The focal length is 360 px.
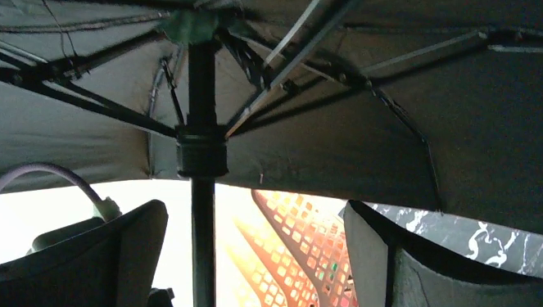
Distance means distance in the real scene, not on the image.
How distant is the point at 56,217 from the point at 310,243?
535 mm

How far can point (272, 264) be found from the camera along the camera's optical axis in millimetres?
599

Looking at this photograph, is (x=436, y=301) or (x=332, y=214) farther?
(x=332, y=214)

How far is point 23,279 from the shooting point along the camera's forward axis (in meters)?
0.065

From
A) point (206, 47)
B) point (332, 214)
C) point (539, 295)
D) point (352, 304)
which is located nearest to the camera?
point (539, 295)

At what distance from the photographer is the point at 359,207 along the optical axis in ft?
0.430

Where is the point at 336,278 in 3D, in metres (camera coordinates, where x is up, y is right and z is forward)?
(-0.200, 0.103, 0.559)

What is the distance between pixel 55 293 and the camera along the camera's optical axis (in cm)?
7.0

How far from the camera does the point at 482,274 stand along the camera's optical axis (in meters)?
0.066

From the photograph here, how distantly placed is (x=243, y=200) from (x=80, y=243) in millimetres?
518

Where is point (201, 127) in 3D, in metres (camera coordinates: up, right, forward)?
(0.011, -0.030, 0.153)

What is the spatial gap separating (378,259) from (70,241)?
87 millimetres

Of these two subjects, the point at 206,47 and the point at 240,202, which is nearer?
the point at 206,47

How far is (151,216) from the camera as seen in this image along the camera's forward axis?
5.16 inches

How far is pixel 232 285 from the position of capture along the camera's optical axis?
678 mm

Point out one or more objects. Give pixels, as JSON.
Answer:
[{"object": "runner", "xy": [201, 151]}]

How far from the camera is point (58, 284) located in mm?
72

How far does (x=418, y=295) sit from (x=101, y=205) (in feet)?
0.755
